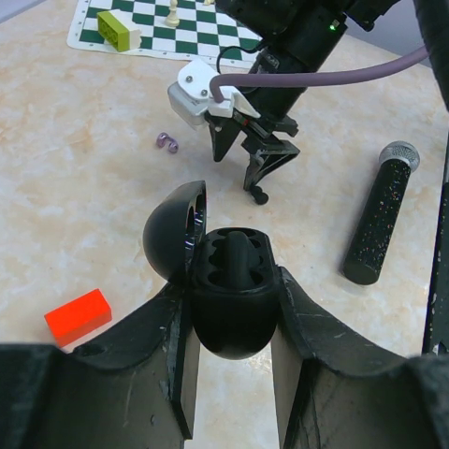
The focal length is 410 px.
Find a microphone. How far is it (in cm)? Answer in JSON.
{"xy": [399, 158], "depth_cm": 52.7}
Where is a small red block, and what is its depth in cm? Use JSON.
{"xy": [82, 315], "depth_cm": 34.6}
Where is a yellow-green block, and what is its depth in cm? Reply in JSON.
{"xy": [118, 30], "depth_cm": 60.6}
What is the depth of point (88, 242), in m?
0.417
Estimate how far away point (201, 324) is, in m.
0.104
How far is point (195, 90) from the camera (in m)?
0.340
